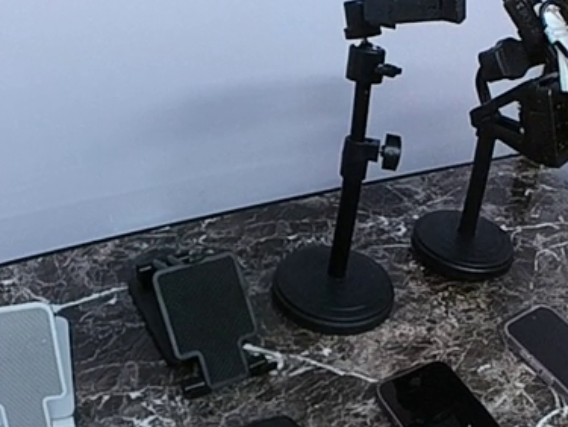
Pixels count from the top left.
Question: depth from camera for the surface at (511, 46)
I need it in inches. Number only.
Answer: 15.8

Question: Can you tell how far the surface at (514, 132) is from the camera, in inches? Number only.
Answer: 17.0

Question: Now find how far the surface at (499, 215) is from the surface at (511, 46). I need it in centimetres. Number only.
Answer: 28.0

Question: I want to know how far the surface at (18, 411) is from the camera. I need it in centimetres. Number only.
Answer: 30.0

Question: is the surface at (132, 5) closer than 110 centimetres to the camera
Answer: Yes.

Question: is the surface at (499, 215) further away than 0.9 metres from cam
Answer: No.

